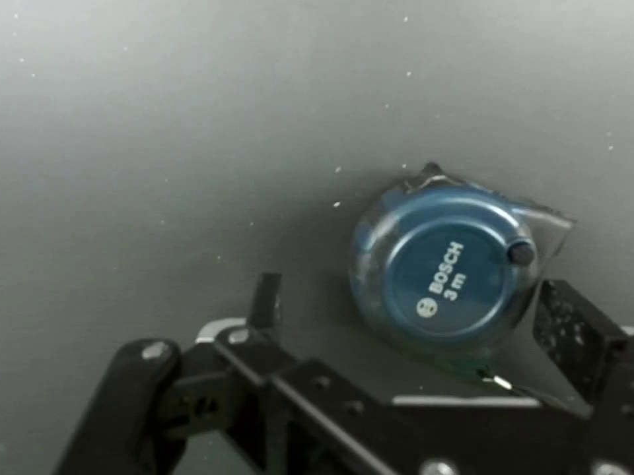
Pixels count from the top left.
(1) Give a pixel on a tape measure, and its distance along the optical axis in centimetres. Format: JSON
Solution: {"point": [444, 277], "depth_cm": 15}
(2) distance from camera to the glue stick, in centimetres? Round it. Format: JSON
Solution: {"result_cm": null}
